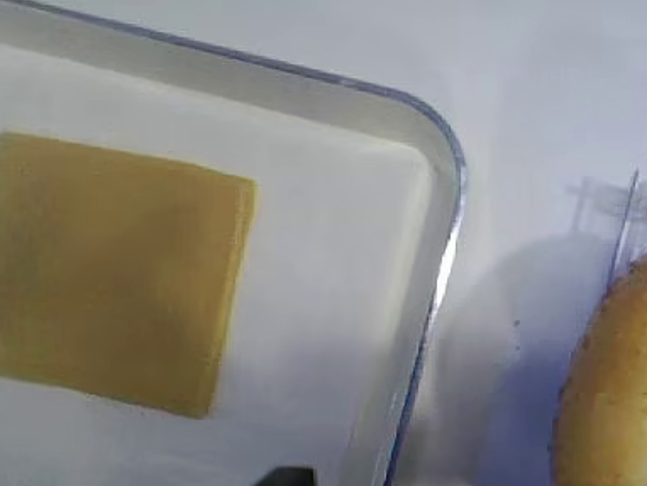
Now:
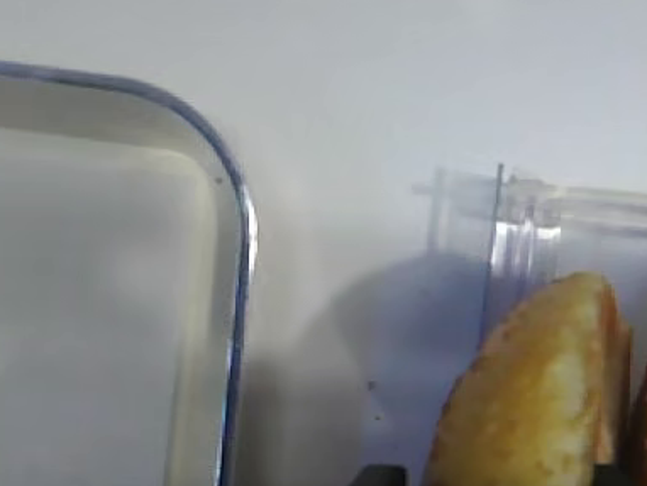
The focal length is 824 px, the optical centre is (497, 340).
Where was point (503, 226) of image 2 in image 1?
[631, 216]
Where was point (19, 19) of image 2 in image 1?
[320, 48]
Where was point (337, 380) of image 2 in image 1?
[495, 316]
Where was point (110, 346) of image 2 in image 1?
[344, 272]
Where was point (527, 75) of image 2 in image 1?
out of view
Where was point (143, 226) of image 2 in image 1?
[379, 193]
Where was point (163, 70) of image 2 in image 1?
[409, 91]
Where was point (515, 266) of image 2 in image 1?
[632, 251]
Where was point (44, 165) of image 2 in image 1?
[322, 145]
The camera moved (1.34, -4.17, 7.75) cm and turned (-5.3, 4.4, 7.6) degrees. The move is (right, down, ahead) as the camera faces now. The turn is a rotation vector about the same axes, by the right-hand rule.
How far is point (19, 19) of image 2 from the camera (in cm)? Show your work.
Same point in image 1: (320, 48)
Lens distortion: small
Without the rotation = (320, 48) rotated by (5.3, -4.4, -7.6) degrees = (200, -16)
Disparity in x = 200 - 19 = 181 px
Pixels from centre = 200 - 497 = -297 px
Depth = (focal length * move right - pixels from centre * move ahead) / disparity = (824 * 1.34 - (-297) * 7.75) / 181 = (1104.16 - (-2301.75)) / 181 = 3405.91 / 181 = 18.8 cm
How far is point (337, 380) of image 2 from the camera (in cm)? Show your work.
Same point in image 1: (495, 316)
Lens distortion: small
Without the rotation = (495, 316) rotated by (5.3, -4.4, -7.6) degrees = (423, 244)
Disparity in y = 244 - 380 = -136 px
Pixels from centre = 244 - 340 = -96 px
Depth = (focal length * move down - pixels from centre * move ahead) / disparity = (824 * (-4.17) - (-96) * 7.75) / (-136) = (-3436.08 - (-744)) / (-136) = -2692.08 / (-136) = 19.8 cm
